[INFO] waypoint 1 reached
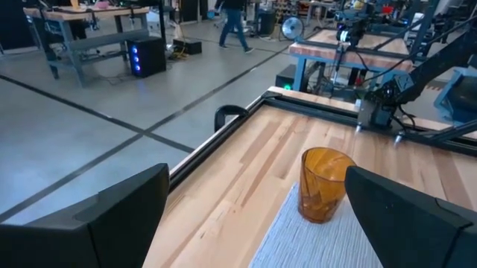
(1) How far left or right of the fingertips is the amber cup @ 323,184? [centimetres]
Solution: 12.0 cm to the right
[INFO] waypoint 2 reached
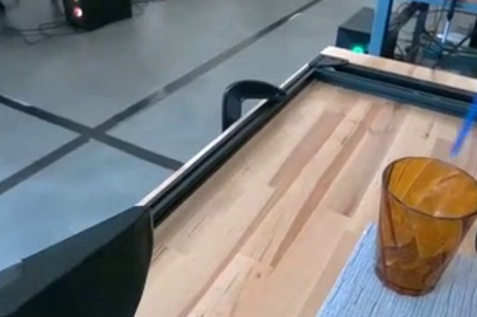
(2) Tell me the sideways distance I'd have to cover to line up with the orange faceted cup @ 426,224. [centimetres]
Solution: 11.1 cm to the right
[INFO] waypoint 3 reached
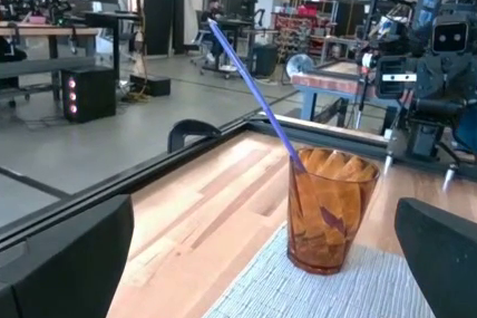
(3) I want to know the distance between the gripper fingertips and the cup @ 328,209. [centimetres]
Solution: approx. 25.4 cm
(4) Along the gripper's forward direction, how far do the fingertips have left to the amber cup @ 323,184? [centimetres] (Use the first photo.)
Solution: approx. 23.7 cm
